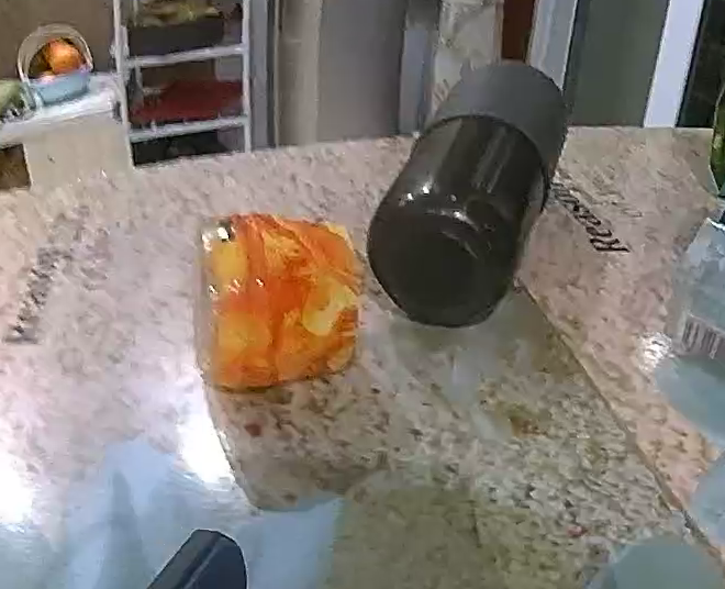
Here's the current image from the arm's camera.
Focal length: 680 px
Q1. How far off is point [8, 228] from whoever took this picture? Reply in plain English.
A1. In camera coordinates, point [8, 228] has a depth of 39.6 cm.

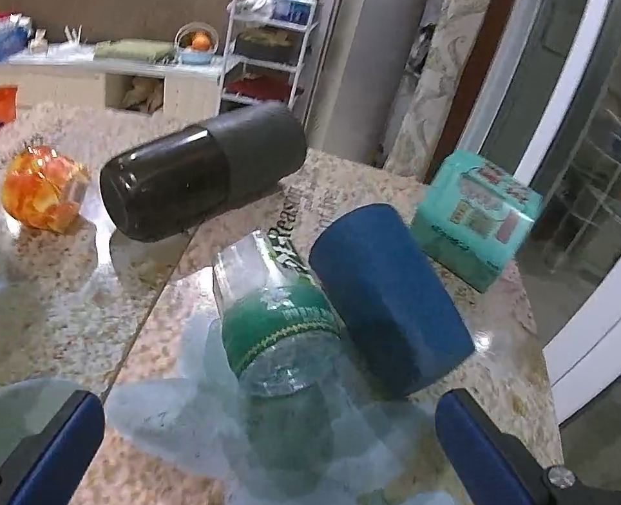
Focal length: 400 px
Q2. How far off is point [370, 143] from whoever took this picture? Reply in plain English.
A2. In camera coordinates, point [370, 143] has a depth of 174.7 cm.

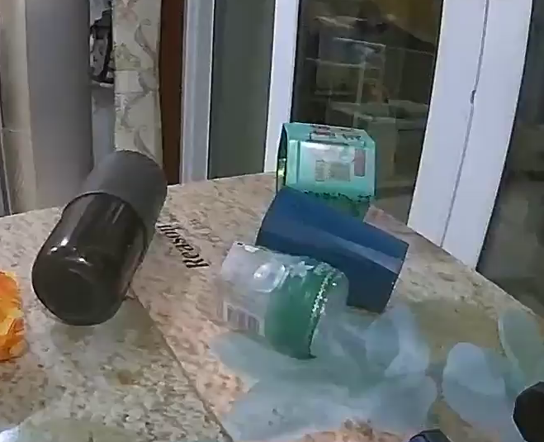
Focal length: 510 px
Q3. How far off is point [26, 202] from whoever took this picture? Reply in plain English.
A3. In camera coordinates, point [26, 202] has a depth of 165.1 cm.

